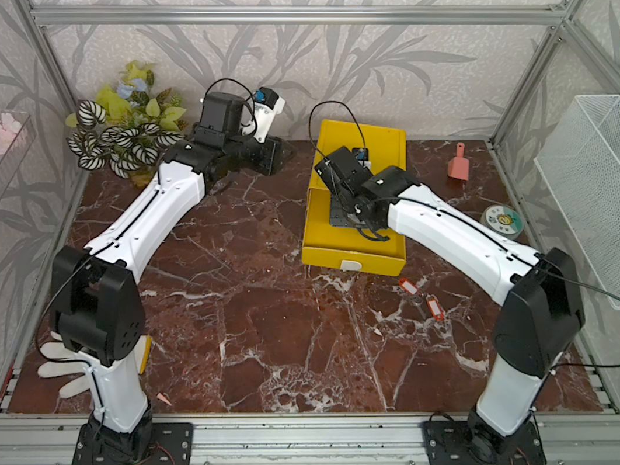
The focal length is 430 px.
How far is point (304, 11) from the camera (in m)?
0.969
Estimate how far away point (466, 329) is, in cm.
88.9
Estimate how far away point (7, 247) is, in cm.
91.4
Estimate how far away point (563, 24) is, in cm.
96.1
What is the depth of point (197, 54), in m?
1.061
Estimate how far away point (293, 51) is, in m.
1.065
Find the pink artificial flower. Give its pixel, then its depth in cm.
(0, 134), 78.2 cm
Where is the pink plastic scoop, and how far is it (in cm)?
(458, 167), 115.6 cm
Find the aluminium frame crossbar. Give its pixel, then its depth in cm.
(42, 17), 95.2 cm
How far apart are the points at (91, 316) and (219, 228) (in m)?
0.558
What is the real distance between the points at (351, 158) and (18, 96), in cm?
75.8
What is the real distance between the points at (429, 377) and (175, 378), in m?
0.491
